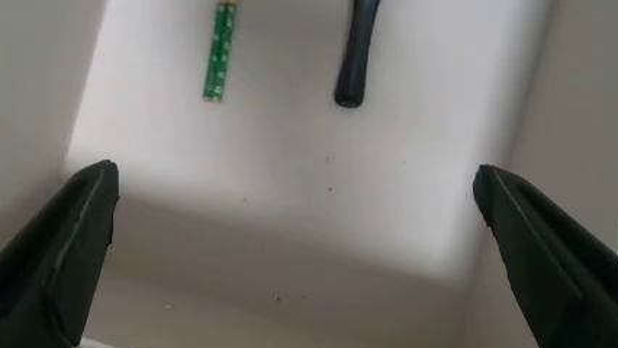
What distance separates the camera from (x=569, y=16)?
32.9cm

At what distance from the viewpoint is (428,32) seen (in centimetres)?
37.1

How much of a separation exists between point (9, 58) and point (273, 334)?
23.5 cm

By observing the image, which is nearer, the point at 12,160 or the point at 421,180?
the point at 12,160

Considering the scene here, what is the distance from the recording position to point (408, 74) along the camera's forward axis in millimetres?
369

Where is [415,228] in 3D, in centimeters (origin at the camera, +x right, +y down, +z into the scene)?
(8.0, 4.1, 36.6)

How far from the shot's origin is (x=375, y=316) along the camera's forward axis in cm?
36.1

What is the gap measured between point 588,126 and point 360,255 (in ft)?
0.554

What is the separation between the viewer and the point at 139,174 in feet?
1.162

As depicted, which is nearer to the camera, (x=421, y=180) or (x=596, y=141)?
(x=596, y=141)

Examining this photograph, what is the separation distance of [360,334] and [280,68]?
21.0cm

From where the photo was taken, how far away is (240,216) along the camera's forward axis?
1.175 ft

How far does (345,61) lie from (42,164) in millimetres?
232

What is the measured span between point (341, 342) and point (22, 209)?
0.240 meters

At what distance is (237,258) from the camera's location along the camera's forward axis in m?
0.357

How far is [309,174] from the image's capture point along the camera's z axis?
36.2 centimetres

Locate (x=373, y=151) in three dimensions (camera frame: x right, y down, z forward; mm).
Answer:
(48, -17, 366)

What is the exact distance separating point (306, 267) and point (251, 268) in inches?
1.65

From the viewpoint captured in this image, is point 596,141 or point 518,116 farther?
point 518,116

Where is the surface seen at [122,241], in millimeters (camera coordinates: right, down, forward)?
(-143, 52, 350)

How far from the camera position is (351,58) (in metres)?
0.361
